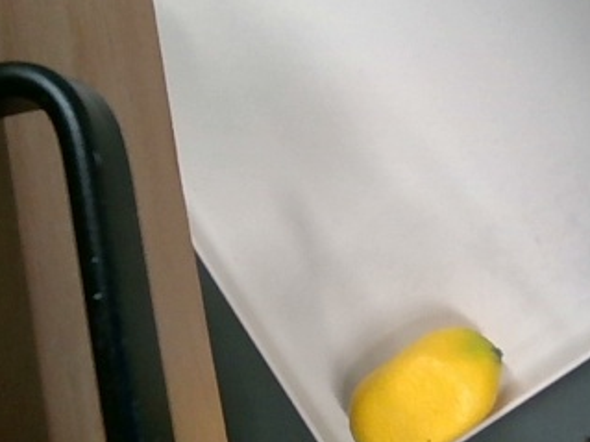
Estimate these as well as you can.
pixel (503, 45) distance from lens	363mm
viewer distance to pixel (381, 126)	384mm
more distant of pixel (254, 47) / pixel (19, 184)	pixel (254, 47)
pixel (394, 196) depth estimate	381mm
pixel (50, 158) z distance from camera	191mm
lens-to-pixel (222, 246) distance	411mm
3D dist pixel (254, 47) to pixel (19, 184)	252mm
